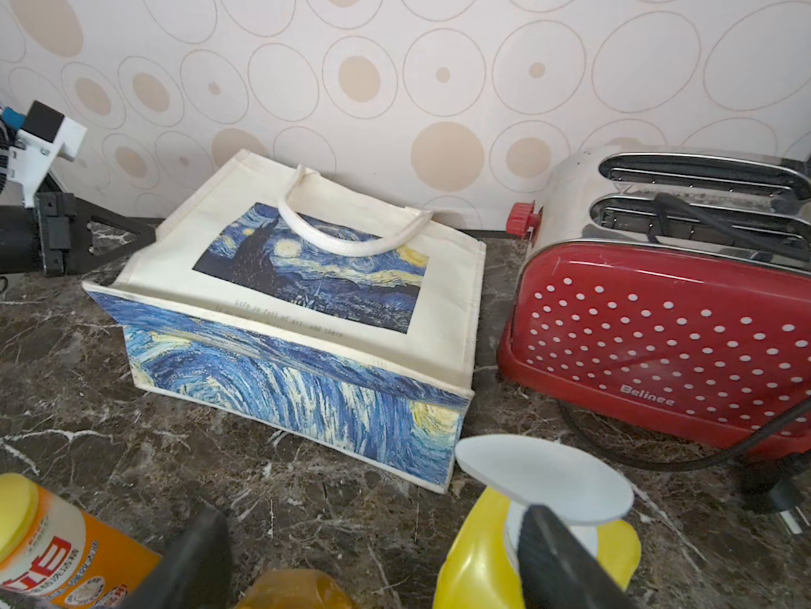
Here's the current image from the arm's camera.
In the camera image, which one lacks the other on its right side: the big yellow bottle near (482, 584) or the red dotted toaster?

the red dotted toaster

If the red dotted toaster were pushed sideways toward the image's nearest edge, would it go right or left?

right

If the only one of the red dotted toaster and the big yellow bottle near (482, 584) left unmoved is the one nearest the lens, is the red dotted toaster left unmoved?

no

For which would a laser rangefinder at the camera measure a shorter light flight time: the red dotted toaster or the big yellow bottle near (482, 584)?

the big yellow bottle

